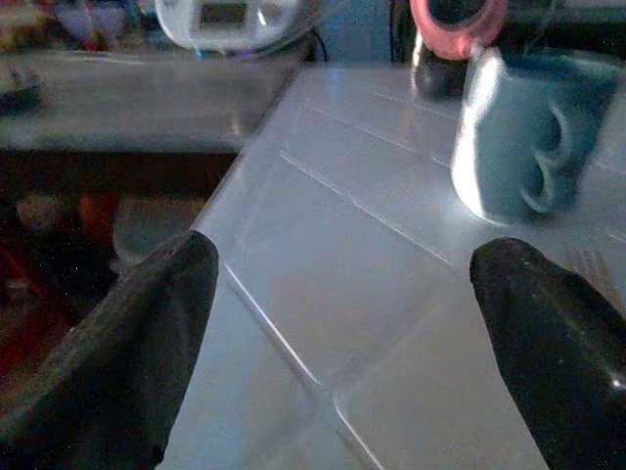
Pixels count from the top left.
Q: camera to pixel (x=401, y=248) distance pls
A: That's 23.1 cm.
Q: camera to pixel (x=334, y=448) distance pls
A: That's 13.6 cm.
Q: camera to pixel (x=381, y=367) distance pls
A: That's 16.2 cm.
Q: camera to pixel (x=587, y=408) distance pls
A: That's 6.4 cm.
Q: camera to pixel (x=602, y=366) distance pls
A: That's 6.1 cm.
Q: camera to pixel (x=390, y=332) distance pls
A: That's 17.8 cm.
